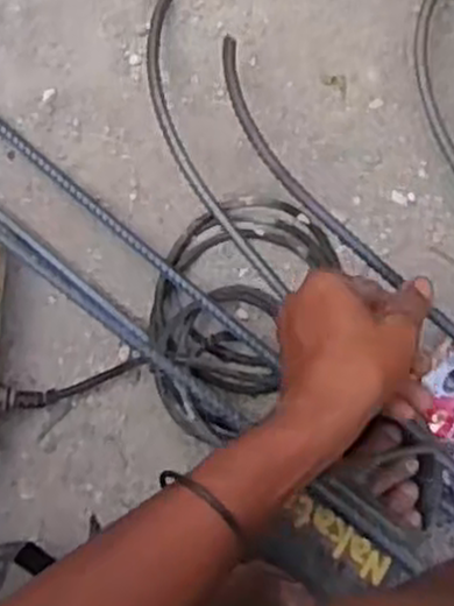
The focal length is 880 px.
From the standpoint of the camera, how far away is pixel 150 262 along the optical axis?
0.642 m

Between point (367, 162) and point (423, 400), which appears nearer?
point (423, 400)

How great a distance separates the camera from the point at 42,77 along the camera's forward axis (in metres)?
0.624

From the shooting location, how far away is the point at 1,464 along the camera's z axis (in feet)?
2.187

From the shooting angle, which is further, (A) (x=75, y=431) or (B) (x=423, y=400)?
(A) (x=75, y=431)

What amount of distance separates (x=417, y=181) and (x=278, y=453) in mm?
264

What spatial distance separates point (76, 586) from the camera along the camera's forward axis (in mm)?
401

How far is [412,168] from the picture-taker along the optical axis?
0.634 m

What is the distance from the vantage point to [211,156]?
62.2 cm

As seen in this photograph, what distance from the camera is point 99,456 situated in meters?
0.680

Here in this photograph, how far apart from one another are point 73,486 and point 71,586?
11.25 inches

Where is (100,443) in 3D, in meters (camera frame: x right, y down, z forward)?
(-0.096, 0.104, 0.678)

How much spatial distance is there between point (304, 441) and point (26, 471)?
287 mm

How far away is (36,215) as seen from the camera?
0.638 metres

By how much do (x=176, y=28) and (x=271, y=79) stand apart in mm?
79

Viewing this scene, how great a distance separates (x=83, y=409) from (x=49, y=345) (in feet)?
0.177

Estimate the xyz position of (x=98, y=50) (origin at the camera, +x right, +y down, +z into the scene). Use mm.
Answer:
(-94, -184, 620)

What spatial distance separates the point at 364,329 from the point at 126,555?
0.572ft

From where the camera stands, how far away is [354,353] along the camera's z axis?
0.487m

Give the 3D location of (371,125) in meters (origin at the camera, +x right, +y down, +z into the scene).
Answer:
(0.103, -0.127, 0.626)

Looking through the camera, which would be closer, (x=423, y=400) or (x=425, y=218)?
(x=423, y=400)
